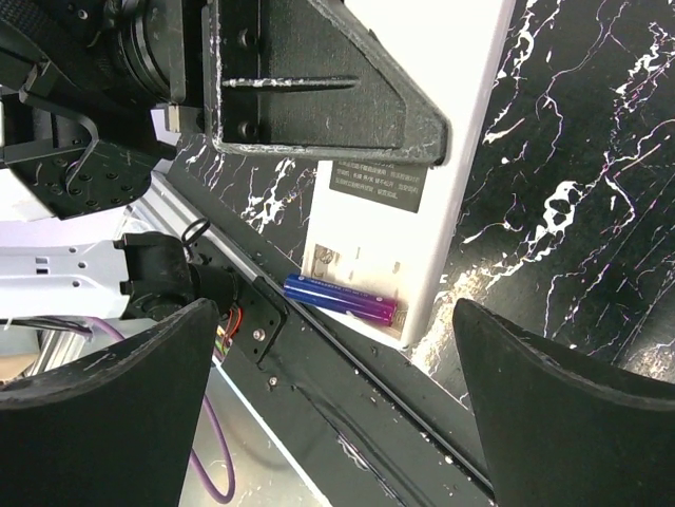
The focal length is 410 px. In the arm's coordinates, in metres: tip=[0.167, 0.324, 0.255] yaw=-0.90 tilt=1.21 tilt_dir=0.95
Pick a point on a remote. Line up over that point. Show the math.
Remote: at (364, 248)
Going straight down, the gripper lands at: (338, 312)
Error right in the image ≈ 0.013 m
Error up in the image ≈ 0.021 m
Image right, in the arm's axes = (cos(yaw), sin(yaw)) = (cos(-0.90), sin(-0.90)) = (0.622, -0.783)
Image up, in the arm's axes = (-sin(yaw), cos(yaw)) = (0.783, 0.622)
Move = error right · image right + error up · image up = 0.013 · (0.622, -0.783) + 0.021 · (0.783, 0.622) = (0.025, 0.003) m
New position = tip + move = (0.167, 0.324) + (0.025, 0.003) = (0.192, 0.327) m
Distance to move = √(0.025² + 0.003²) = 0.025 m
Lined up already (within 0.02 m)? 0.025 ≥ 0.02, so no
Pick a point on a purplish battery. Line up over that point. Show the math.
Purplish battery: at (339, 297)
Going straight down, the gripper lands at: (338, 312)
Error right in the image ≈ 0.000 m
Error up in the image ≈ 0.005 m
Image right, in the arm's axes = (cos(yaw), sin(yaw)) = (cos(-0.90), sin(-0.90)) = (0.622, -0.783)
Image up, in the arm's axes = (-sin(yaw), cos(yaw)) = (0.783, 0.622)
Move = error right · image right + error up · image up = 0.000 · (0.622, -0.783) + 0.005 · (0.783, 0.622) = (0.004, 0.003) m
New position = tip + move = (0.167, 0.324) + (0.004, 0.003) = (0.171, 0.327) m
Distance to move = √(0.004² + 0.003²) = 0.005 m
Lined up already (within 0.02 m)? 0.005 < 0.02, so yes
